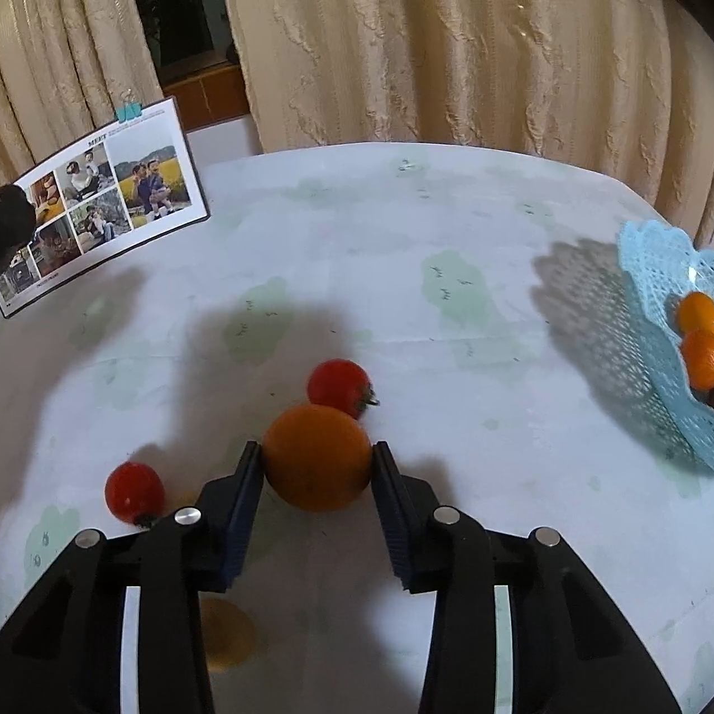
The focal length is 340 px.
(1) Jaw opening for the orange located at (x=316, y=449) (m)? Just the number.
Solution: 0.036
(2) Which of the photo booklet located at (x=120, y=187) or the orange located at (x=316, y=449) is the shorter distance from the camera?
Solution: orange
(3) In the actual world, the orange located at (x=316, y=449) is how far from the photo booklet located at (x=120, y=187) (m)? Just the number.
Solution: 0.336
